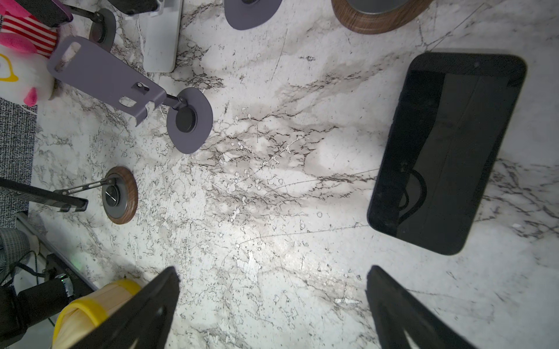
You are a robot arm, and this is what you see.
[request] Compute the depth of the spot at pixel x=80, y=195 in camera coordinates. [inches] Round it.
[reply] 16 inches.
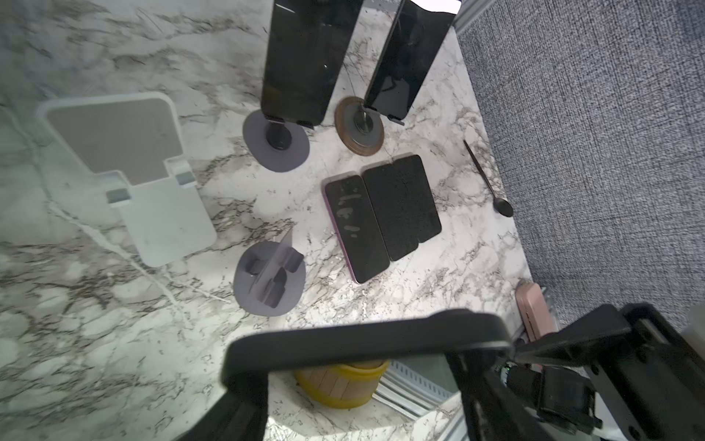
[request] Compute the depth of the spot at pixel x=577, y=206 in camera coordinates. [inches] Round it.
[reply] 23 inches.
